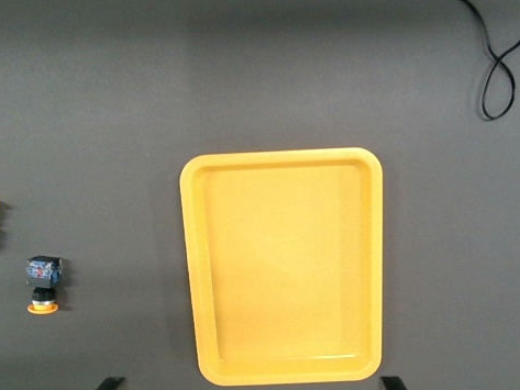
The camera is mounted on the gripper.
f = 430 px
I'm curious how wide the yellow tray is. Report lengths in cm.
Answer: around 26 centimetres
